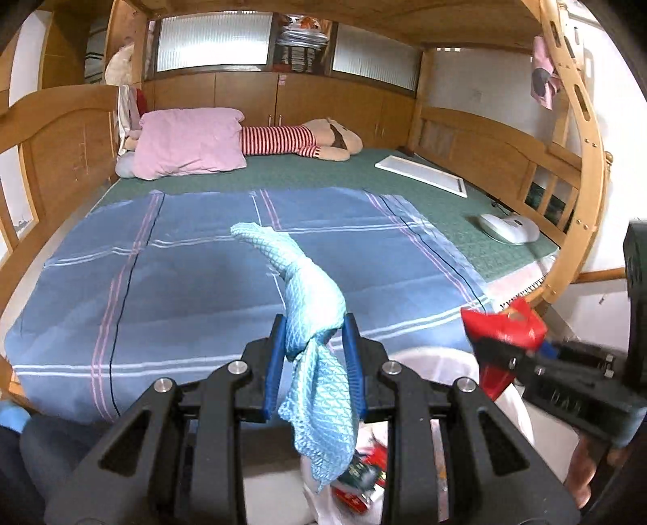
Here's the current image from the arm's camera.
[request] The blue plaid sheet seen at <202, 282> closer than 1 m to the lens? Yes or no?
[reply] Yes.
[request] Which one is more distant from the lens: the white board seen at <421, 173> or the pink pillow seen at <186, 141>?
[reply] The white board, it's more distant.
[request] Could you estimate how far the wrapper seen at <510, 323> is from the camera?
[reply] Somewhere near 14 cm.
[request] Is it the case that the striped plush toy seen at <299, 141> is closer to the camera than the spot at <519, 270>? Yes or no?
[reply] No.
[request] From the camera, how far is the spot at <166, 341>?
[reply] Somewhere near 31 cm.
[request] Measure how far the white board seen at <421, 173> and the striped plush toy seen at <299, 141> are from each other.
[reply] I'd say 67 cm.
